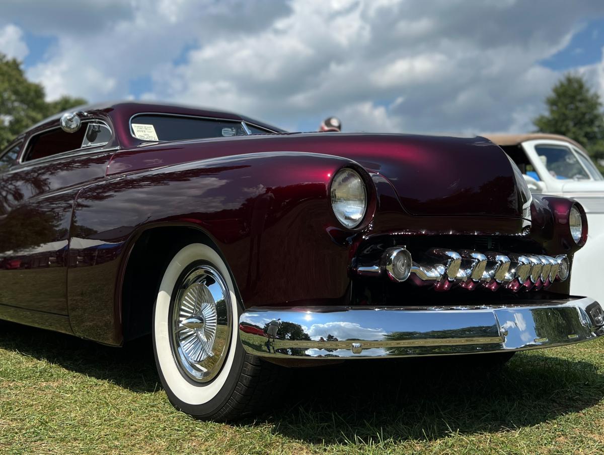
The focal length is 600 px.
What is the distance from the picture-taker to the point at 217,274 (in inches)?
88.8

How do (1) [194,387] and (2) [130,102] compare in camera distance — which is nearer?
(1) [194,387]

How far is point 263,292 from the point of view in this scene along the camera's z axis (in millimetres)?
1990

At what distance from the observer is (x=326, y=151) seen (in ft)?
8.45

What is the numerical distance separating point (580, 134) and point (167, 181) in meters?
40.1

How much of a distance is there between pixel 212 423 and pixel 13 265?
1.67 metres

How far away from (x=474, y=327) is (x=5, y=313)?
104 inches

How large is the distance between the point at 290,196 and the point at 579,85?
4189cm

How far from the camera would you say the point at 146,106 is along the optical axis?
11.6 feet

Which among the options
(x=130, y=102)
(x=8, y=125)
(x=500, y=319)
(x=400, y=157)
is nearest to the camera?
(x=500, y=319)

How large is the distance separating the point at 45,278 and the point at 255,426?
4.65 ft

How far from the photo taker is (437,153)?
8.12 feet

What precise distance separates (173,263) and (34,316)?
43.4 inches

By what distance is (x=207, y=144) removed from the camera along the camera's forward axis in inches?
110

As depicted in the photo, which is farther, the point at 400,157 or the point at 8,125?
the point at 8,125

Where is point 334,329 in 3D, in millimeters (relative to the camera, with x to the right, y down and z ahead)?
(100, 310, 1821)

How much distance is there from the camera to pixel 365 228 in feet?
6.75

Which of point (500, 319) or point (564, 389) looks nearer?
point (500, 319)

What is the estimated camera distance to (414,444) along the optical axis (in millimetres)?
2008

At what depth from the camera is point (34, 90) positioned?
1716 inches

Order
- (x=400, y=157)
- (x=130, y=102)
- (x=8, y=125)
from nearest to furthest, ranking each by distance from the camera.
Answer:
(x=400, y=157) → (x=130, y=102) → (x=8, y=125)

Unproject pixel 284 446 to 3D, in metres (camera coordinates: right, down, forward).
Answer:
(-0.06, 0.73, 2.01)

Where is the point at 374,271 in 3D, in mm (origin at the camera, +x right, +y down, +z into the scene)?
(246, 149, 2041)
